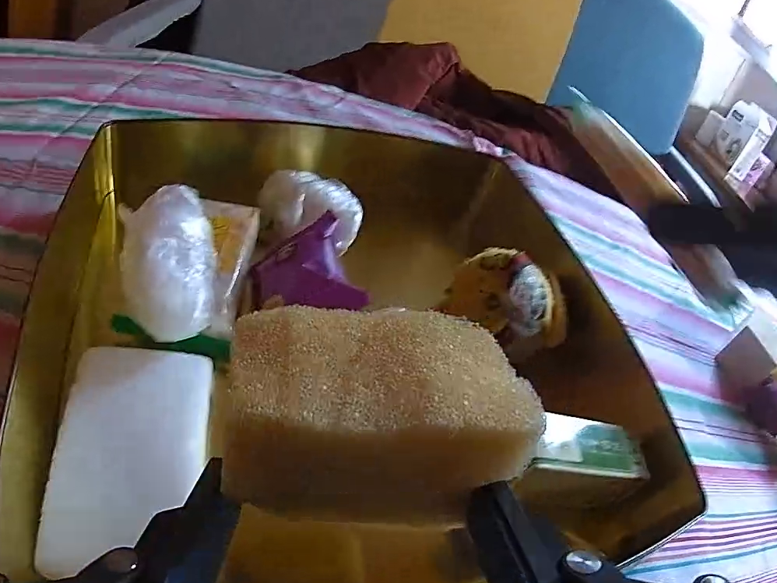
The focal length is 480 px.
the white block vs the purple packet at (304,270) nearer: The white block.
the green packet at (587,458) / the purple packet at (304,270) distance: 15.1 centimeters.
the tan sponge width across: 6.8 centimeters.
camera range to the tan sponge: 9.8 centimeters.
